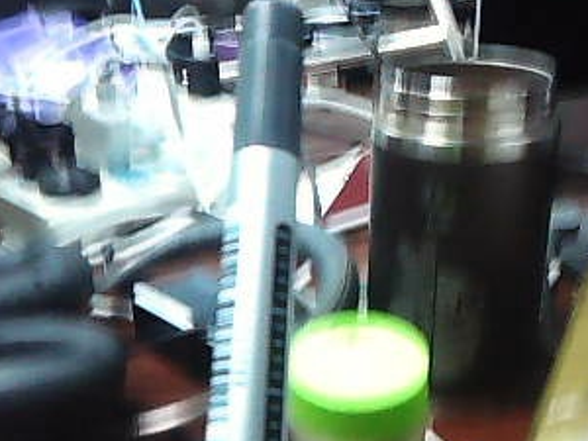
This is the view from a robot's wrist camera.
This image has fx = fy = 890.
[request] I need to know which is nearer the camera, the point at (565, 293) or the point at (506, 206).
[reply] the point at (506, 206)
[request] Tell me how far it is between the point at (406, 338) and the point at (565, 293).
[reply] about 9.1 inches
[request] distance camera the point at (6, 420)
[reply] about 13.7 inches
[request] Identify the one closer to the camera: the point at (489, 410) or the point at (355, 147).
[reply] the point at (489, 410)
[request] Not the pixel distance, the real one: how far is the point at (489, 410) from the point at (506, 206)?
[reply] about 3.9 inches
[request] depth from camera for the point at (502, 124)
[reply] about 14.2 inches
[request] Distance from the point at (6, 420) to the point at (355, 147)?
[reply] about 19.2 inches
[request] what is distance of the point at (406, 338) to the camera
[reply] about 12.5 inches
